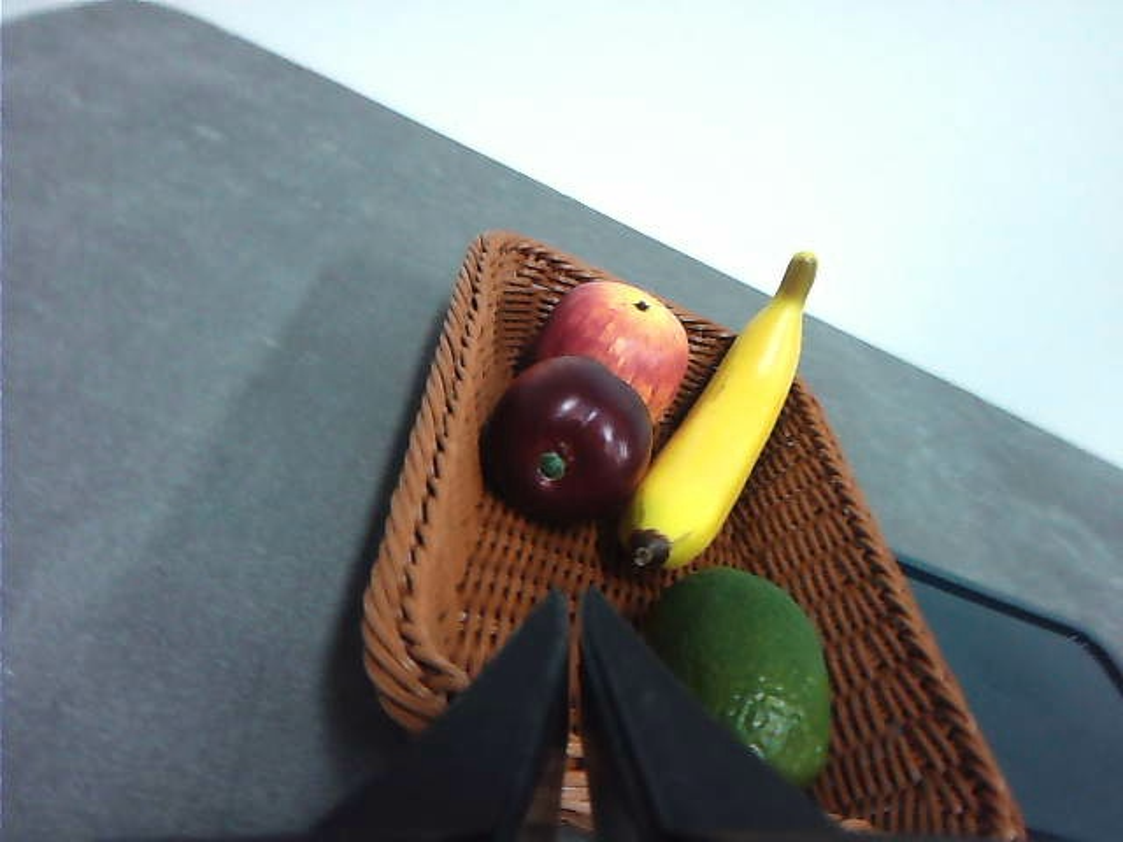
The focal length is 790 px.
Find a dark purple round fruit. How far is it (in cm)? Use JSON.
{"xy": [565, 441], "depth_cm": 29.3}
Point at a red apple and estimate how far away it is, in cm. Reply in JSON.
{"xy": [618, 339], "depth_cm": 34.3}
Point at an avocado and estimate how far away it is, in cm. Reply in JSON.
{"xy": [753, 667], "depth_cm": 23.4}
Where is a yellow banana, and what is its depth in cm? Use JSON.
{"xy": [723, 430], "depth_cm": 35.3}
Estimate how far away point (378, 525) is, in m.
0.29
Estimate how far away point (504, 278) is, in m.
0.39
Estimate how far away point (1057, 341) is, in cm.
80.4
